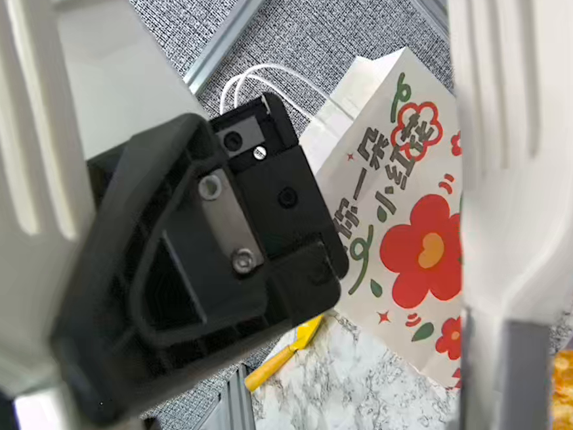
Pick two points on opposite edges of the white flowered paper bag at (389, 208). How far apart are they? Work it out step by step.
True span ≈ 25.7 cm
Edge pixels: (388, 55), (390, 346)
Span in pixels = √((390 − 388)² + (346 − 55)²) = 291 px
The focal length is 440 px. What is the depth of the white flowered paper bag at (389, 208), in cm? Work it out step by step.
Distance = focal length × true span / span in pixels = 440 × 25.7 / 291 = 38.9 cm
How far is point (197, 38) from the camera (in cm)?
72.9
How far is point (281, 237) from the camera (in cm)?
14.4
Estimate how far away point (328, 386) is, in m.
0.652
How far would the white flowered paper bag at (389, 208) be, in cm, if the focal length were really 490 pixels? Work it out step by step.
Distance = focal length × true span / span in pixels = 490 × 25.7 / 291 = 43.3 cm
